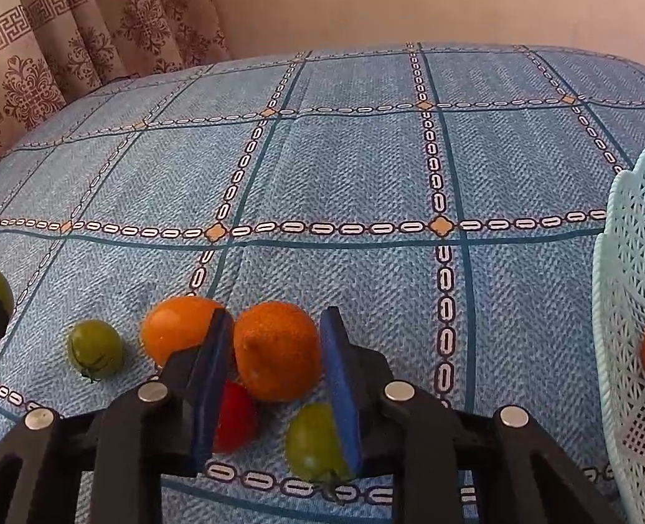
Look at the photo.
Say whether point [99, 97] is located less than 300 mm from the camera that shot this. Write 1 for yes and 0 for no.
0

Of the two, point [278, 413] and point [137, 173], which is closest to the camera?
point [278, 413]

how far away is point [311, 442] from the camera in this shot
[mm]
roughly 120 mm

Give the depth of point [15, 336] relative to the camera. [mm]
roughly 183 mm

